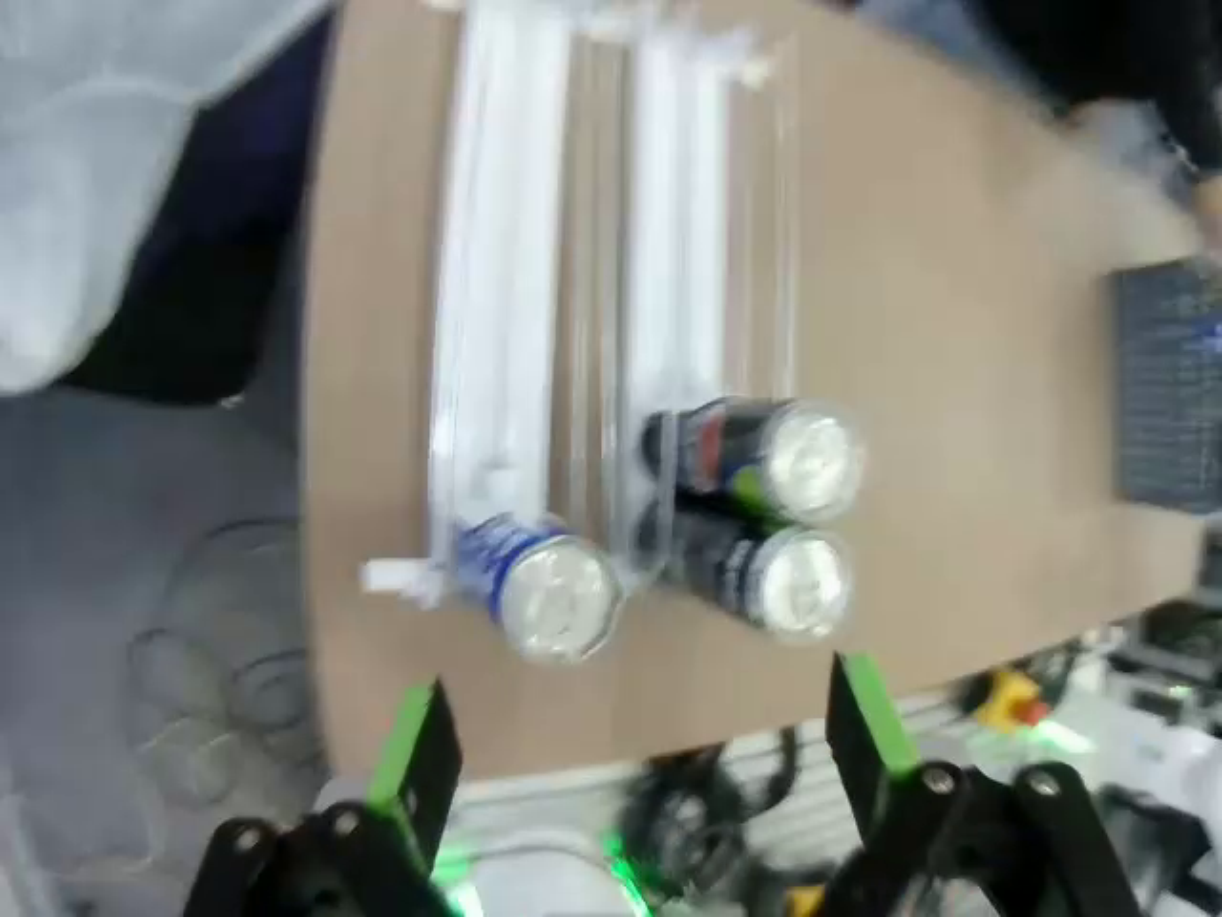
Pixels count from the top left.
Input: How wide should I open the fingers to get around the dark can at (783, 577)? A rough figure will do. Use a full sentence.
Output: Edge to edge, the dark can at (783, 577) spans 46 mm.
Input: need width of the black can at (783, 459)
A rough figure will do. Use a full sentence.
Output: To fit around the black can at (783, 459), the fingers should spread 52 mm.
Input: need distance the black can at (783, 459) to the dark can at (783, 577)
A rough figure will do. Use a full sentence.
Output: The black can at (783, 459) and the dark can at (783, 577) sit about 54 mm from each other.
